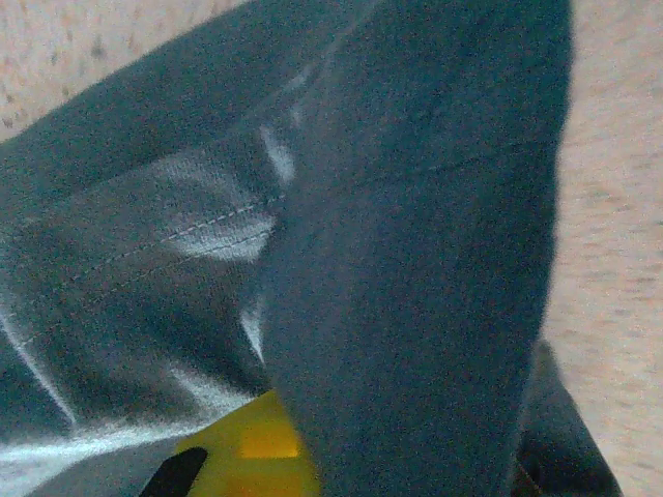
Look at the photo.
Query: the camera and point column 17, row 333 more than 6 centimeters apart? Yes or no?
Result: yes
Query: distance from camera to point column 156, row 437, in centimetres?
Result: 13.9 centimeters
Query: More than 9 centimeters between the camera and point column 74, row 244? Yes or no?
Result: yes
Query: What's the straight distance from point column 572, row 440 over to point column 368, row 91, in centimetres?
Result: 15.6 centimeters
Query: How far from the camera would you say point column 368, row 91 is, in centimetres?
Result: 12.7 centimeters
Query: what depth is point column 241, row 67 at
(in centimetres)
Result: 12.2 centimeters
